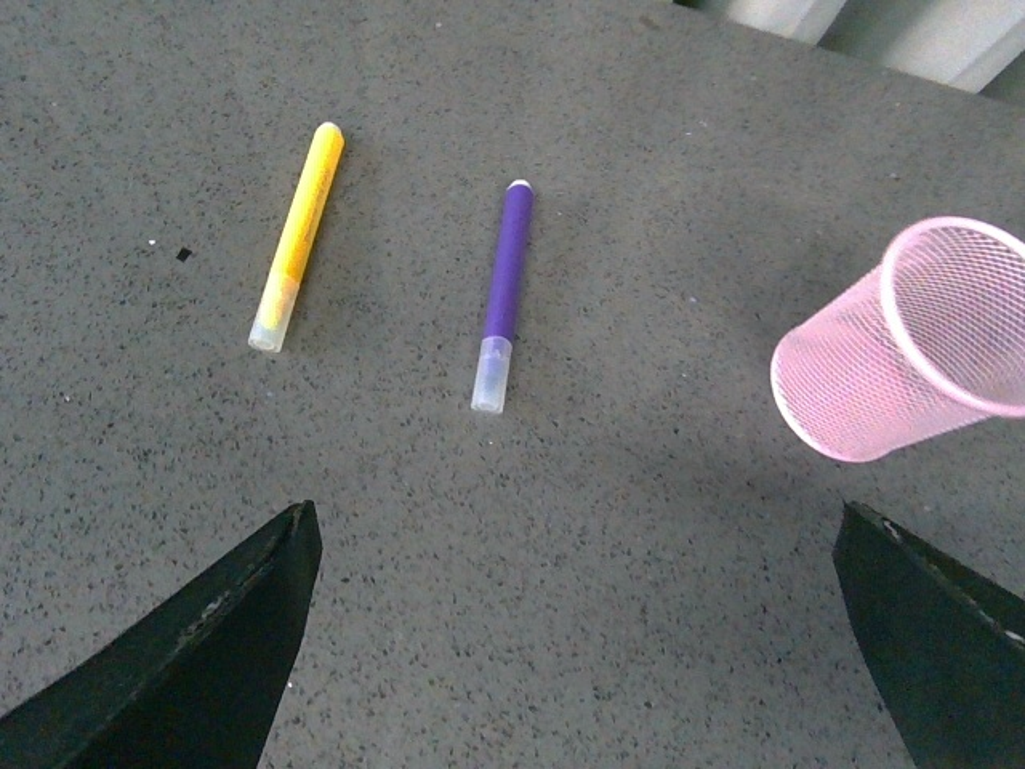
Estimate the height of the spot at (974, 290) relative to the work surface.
It's 74mm up.
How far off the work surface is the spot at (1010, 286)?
It's 86mm up.
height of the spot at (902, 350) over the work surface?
Its height is 93mm.
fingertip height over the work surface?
I'd estimate 186mm.
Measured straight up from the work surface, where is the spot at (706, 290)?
It's 0mm up.
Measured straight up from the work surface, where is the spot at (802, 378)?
Its height is 23mm.
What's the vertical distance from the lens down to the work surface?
The camera is at 286mm.
